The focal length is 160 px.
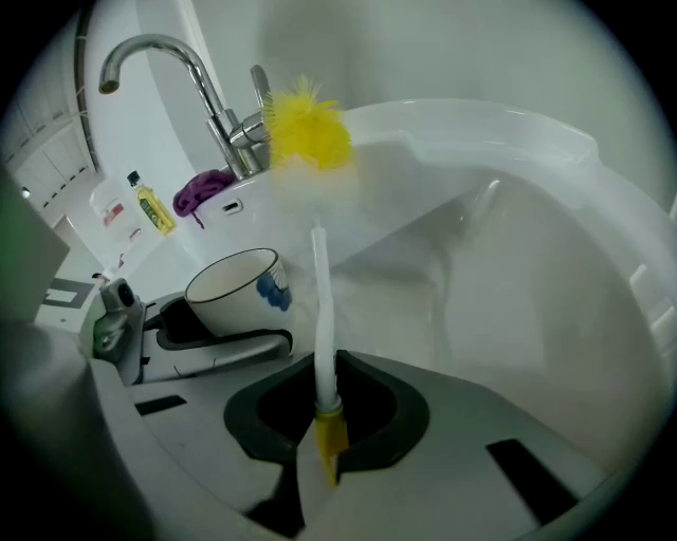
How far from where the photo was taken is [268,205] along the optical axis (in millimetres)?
174

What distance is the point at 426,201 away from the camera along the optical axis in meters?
0.120

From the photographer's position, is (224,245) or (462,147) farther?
(224,245)

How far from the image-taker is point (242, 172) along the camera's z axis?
19.2 centimetres

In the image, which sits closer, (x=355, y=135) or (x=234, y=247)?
(x=355, y=135)

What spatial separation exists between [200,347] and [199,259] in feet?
1.034

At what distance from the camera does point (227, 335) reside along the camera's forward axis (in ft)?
0.280

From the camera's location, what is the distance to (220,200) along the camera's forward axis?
192 millimetres

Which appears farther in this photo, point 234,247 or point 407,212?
point 234,247

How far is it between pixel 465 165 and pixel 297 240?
185 millimetres

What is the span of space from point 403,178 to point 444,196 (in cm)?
3.9

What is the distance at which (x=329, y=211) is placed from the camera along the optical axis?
155mm

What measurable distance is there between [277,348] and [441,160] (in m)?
0.194

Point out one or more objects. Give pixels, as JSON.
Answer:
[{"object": "brush", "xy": [321, 349]}, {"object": "cup", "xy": [235, 288]}]

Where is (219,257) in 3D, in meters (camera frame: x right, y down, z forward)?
(-0.218, -0.022, 0.256)

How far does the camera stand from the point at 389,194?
0.131 metres

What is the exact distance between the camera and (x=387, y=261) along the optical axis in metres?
0.141

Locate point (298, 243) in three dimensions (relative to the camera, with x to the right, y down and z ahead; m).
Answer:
(-0.046, -0.030, 0.184)
